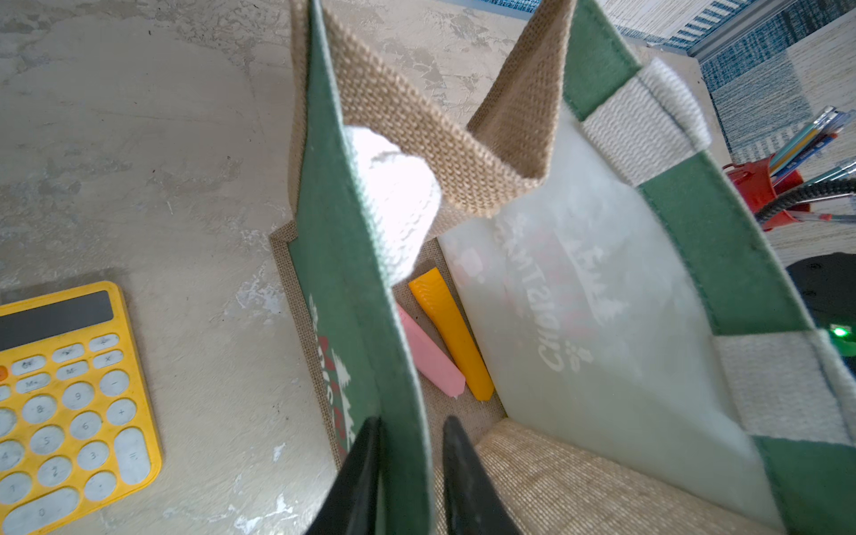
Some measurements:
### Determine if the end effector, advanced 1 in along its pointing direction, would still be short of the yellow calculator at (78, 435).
yes

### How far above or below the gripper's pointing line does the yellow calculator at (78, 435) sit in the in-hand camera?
3.9 in down

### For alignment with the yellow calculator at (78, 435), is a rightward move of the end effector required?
no

